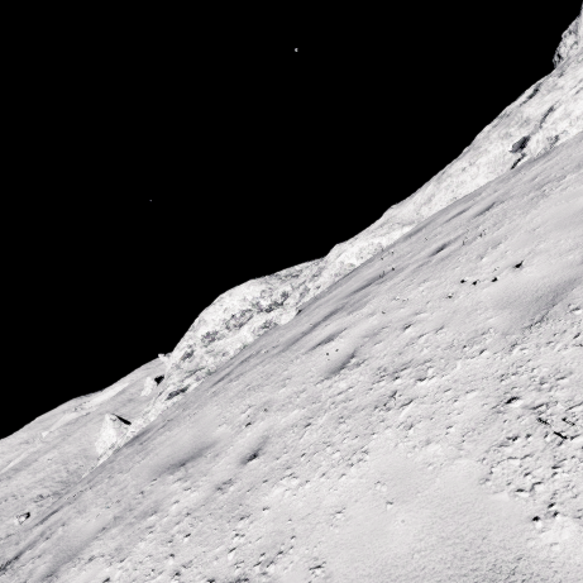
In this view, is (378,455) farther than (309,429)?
No

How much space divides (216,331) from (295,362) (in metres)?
7.45

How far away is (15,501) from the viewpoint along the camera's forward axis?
52.4 meters

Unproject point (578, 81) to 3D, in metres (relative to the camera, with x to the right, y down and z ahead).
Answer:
(6.37, -4.61, 8.99)

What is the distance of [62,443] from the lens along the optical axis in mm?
67715

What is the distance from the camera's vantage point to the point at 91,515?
5.31 m

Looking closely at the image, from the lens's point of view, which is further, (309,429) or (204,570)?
(309,429)

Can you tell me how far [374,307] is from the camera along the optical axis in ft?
18.5

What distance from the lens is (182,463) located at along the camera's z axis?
16.3 feet

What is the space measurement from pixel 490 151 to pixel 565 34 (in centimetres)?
1456

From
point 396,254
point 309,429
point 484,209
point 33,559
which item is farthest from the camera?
point 396,254

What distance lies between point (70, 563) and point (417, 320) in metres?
4.71

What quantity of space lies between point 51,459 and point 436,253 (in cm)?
7209

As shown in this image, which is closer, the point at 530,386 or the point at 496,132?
the point at 530,386

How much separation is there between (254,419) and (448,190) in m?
8.24

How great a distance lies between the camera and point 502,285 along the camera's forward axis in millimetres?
3928

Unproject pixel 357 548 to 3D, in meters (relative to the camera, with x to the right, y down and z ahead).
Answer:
(0.40, 1.55, 2.29)

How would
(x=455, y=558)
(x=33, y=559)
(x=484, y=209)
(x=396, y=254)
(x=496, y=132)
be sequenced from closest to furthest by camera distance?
(x=455, y=558)
(x=33, y=559)
(x=484, y=209)
(x=396, y=254)
(x=496, y=132)

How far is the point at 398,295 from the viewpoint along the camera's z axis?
547cm

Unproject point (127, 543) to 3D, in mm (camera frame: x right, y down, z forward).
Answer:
(-1674, 2583, 4042)

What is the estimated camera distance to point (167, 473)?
4.97 m

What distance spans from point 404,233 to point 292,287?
4067 millimetres

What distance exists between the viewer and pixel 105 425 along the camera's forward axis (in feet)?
73.2
